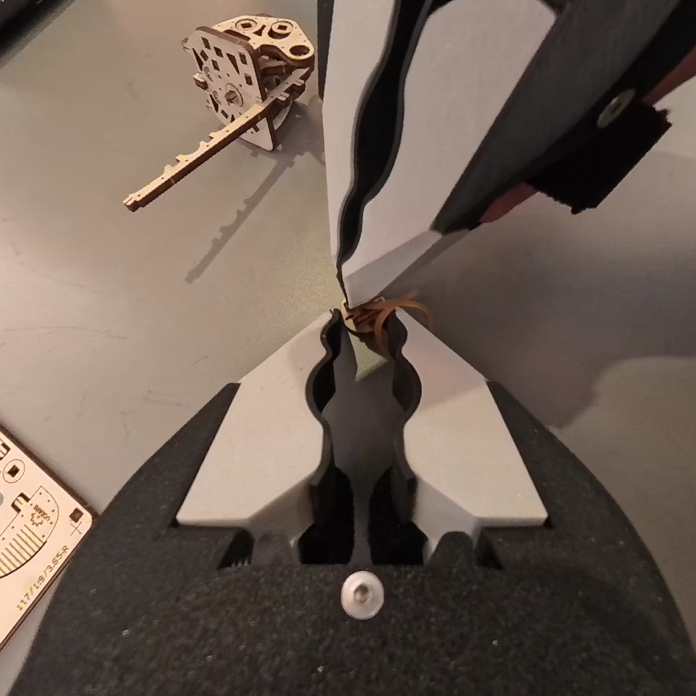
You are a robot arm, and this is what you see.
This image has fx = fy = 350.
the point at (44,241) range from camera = 19 cm
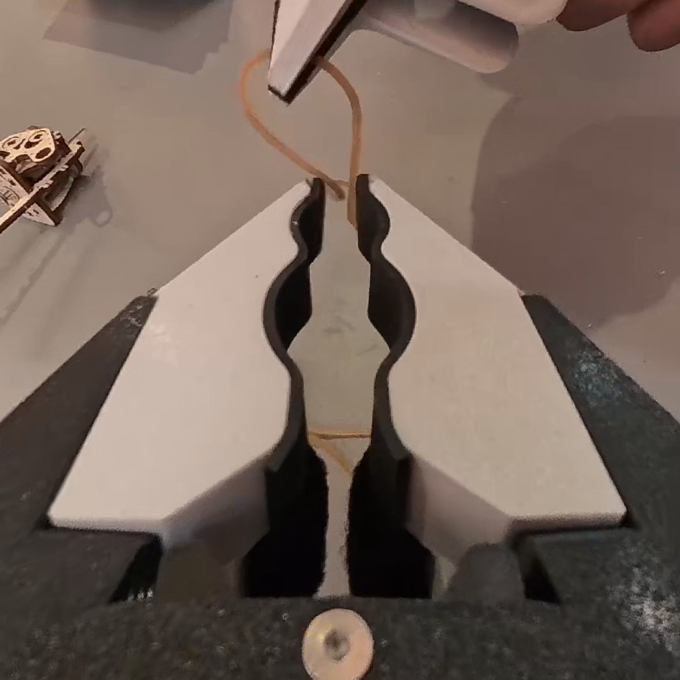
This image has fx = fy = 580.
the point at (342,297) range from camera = 23 cm
